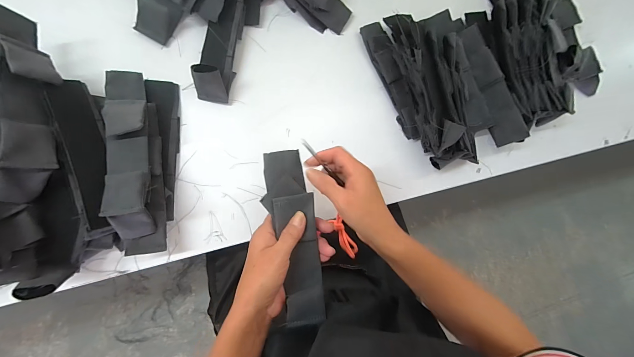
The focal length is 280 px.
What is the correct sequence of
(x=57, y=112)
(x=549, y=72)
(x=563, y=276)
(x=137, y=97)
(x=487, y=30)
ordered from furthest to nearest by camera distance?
(x=563, y=276) > (x=487, y=30) > (x=549, y=72) > (x=137, y=97) > (x=57, y=112)

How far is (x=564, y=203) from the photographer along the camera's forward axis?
1409mm

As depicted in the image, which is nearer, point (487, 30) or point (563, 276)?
point (487, 30)

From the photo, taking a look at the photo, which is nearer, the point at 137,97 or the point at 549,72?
the point at 137,97

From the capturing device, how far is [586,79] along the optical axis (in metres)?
0.507

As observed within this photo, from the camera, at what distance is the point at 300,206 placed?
30.2 cm

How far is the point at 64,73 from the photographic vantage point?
379mm

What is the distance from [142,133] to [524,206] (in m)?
1.596

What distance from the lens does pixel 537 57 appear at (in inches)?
17.07

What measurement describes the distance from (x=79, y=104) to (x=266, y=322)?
34.1 cm

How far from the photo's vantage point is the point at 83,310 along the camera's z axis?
107.8 centimetres

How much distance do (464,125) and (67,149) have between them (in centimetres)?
51.9

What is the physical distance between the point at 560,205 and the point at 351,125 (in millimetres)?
1546

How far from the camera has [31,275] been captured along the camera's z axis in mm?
309

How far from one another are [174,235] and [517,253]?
1.505 meters

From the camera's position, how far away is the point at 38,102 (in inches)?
12.16

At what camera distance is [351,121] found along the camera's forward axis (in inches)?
17.70

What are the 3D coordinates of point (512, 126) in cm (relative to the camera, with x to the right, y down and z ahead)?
(30.6, -8.1, 43.0)

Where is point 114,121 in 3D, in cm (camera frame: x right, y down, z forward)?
(-24.3, -6.9, 33.1)

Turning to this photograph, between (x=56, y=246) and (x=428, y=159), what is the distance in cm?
51.8

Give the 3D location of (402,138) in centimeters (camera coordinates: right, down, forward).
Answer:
(14.2, -6.7, 45.7)

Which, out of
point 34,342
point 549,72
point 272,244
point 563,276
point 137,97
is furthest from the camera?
point 563,276

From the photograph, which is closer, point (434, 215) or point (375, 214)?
point (375, 214)
